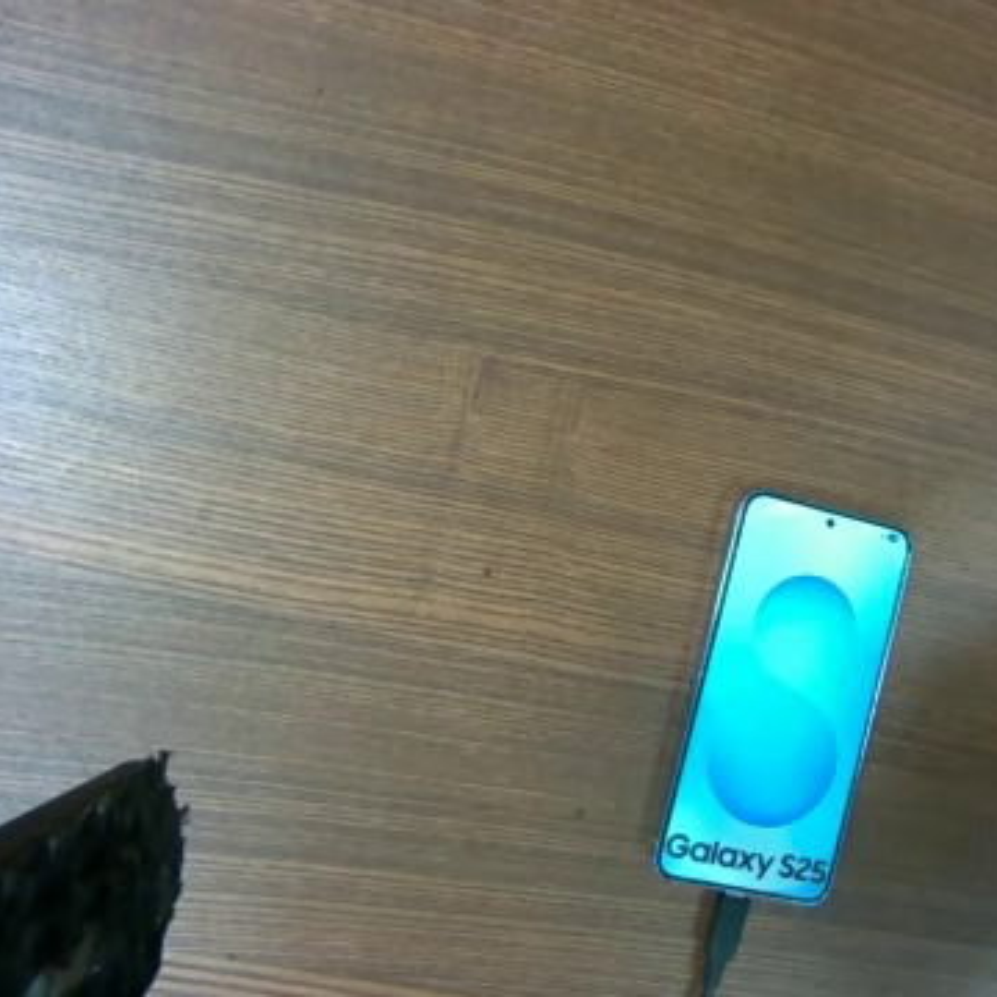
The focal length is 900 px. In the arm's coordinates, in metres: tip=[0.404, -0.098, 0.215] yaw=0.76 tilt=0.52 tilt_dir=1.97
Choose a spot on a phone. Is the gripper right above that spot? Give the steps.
Phone: at (815, 580)
Spot straight below the gripper: (485, 610)
Error right in the image ~ 0.121 m
Error up in the image ~ 0.010 m
Image right, in the arm's axes = (cos(yaw), sin(yaw)) = (cos(0.76), sin(0.76)) = (0.725, 0.689)
Image up, in the arm's axes = (-sin(yaw), cos(yaw)) = (-0.689, 0.725)
Move = error right * image right + error up * image up = 0.121 * (0.725, 0.689) + 0.010 * (-0.689, 0.725) = (0.081, 0.091) m
Target = tip + move = (0.404, -0.098) + (0.081, 0.091) = (0.485, -0.007) m
Distance to move = sqrt(0.081**2 + 0.091**2) = 0.122 m
Lined up (within 0.02 m)? 0.122 >= 0.02, so no
